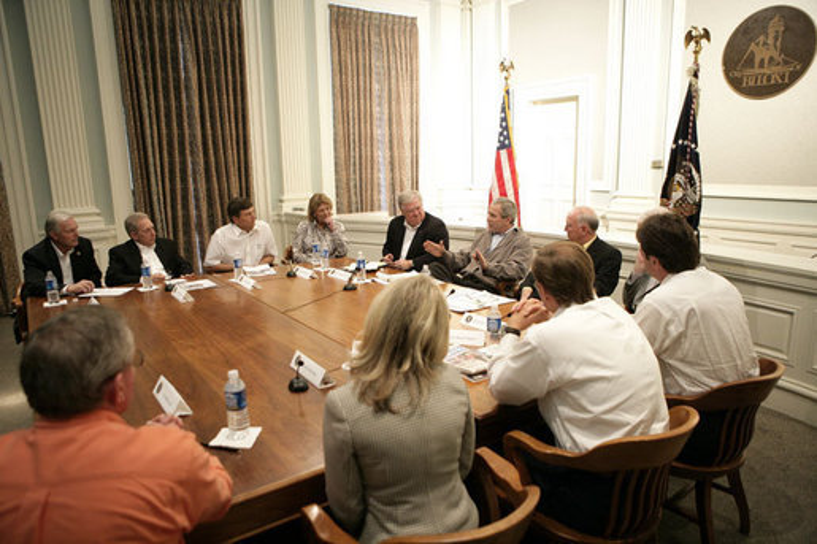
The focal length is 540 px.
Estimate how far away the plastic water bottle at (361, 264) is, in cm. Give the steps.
Opposite edges: (361, 251), (361, 282)
True size ≈ 22.0 cm
Size in the image = 282 - 251 = 31 px
Distance = focal length · true size / size in the image = 540 · 22.0 / 31 = 383.2 cm
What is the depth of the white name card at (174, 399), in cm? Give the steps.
Opposite edges: (159, 376), (188, 416)
True size ≈ 16.8 cm
Size in the image = √((188 - 159)² + (416 - 376)²) = 49 px
Distance = focal length · true size / size in the image = 540 · 16.8 / 49 = 185.1 cm
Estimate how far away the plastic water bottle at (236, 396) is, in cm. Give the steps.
Opposite edges: (232, 369), (240, 430)
True size ≈ 18.8 cm
Size in the image = √((240 - 232)² + (430 - 369)²) = 62 px
Distance = focal length · true size / size in the image = 540 · 18.8 / 62 = 163.7 cm
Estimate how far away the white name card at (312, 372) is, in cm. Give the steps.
Opposite edges: (292, 356), (333, 386)
True size ≈ 19.0 cm
Size in the image = √((333 - 292)² + (386 - 356)²) = 51 px
Distance = focal length · true size / size in the image = 540 · 19.0 / 51 = 201.2 cm
